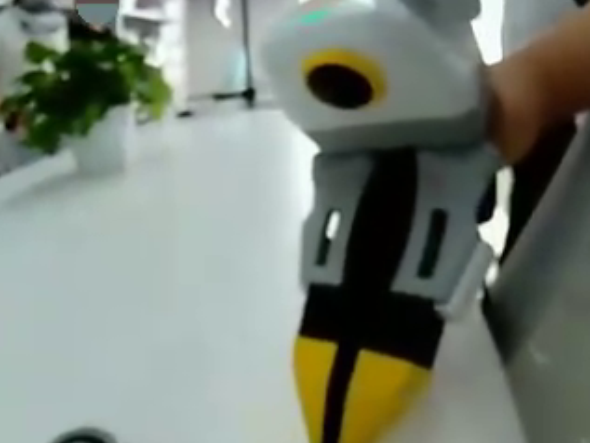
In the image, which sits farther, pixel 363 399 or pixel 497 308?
pixel 497 308

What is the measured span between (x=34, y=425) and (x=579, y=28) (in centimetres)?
38.4

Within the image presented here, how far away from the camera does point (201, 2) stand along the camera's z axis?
4.621 m

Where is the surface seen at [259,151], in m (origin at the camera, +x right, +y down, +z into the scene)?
(-0.070, -0.140, 0.783)

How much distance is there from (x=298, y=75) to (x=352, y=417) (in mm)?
118

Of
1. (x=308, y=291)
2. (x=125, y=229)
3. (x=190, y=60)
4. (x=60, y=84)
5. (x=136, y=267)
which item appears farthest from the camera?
(x=190, y=60)

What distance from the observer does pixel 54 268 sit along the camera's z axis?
1.063 ft

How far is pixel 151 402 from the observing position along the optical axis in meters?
0.170

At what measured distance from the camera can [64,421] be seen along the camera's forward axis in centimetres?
15.5

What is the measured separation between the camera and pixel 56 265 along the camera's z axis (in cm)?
33.3

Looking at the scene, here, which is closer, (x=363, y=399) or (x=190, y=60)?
(x=363, y=399)

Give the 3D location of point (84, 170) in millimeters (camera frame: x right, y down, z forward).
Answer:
(-434, -122, 743)

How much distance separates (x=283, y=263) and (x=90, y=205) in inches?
14.26

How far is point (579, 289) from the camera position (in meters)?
0.177

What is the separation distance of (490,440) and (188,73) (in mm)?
5388

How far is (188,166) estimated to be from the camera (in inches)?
27.37

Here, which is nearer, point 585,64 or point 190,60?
point 585,64

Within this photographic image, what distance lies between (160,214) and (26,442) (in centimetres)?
32.5

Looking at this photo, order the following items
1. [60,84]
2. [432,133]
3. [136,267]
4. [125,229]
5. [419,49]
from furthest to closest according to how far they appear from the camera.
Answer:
1. [60,84]
2. [125,229]
3. [136,267]
4. [432,133]
5. [419,49]

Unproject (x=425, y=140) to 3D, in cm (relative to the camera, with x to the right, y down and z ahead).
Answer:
(4.9, -3.2, 14.4)

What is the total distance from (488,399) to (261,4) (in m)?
5.549

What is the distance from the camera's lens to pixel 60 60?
0.645 meters

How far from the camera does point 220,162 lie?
69.8 cm
